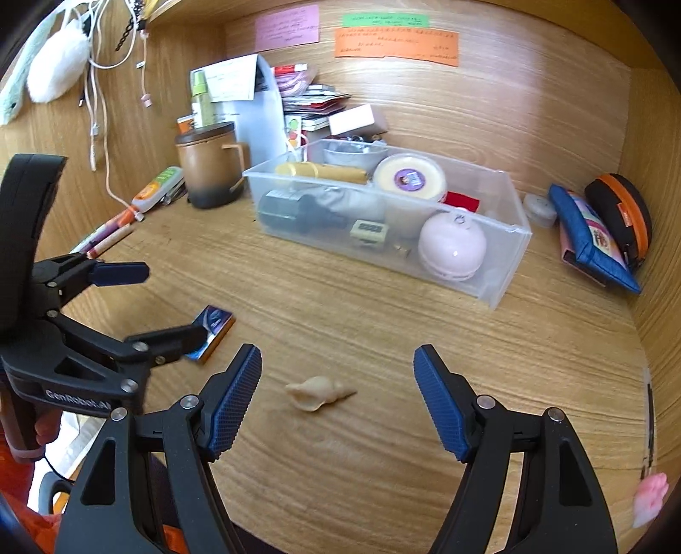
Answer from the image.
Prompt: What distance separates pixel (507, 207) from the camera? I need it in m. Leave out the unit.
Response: 0.213

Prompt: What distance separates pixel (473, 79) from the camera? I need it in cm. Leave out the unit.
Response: 27.0

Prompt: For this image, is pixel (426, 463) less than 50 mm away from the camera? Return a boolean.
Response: false

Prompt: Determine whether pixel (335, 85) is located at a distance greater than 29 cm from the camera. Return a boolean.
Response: true

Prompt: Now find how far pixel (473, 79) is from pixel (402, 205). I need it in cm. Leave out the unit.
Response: 31.5

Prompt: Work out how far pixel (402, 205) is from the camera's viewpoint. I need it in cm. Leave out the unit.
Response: 18.3

